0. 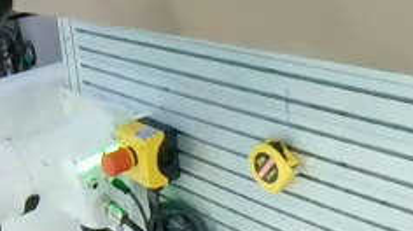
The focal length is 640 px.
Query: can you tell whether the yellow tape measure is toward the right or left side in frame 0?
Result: right
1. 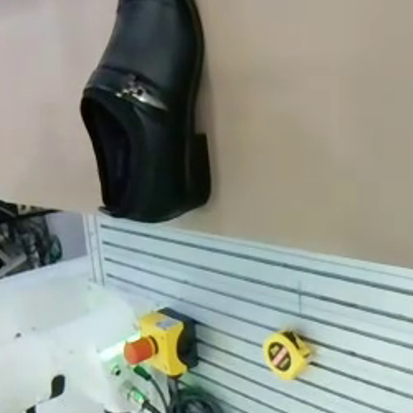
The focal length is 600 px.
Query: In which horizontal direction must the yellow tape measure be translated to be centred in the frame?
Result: left
